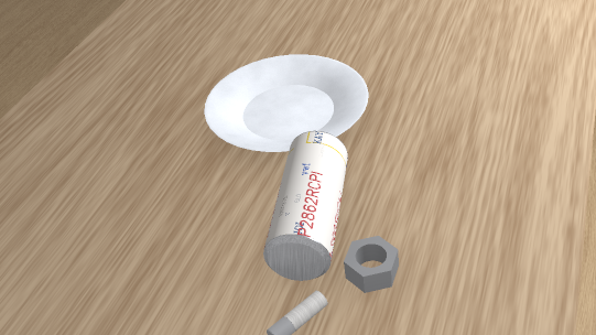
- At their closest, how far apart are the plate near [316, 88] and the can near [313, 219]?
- About 10 millimetres
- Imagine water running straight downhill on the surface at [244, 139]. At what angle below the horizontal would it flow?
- About 23°
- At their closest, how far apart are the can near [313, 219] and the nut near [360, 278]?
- About 10 millimetres
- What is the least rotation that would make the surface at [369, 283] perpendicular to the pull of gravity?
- About 90°
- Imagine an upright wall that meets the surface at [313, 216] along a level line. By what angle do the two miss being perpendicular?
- About 28°
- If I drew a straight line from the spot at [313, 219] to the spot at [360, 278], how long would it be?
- About 58 millimetres
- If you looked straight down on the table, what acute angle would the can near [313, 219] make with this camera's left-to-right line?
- About 81°
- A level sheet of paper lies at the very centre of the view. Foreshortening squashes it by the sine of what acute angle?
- About 40°
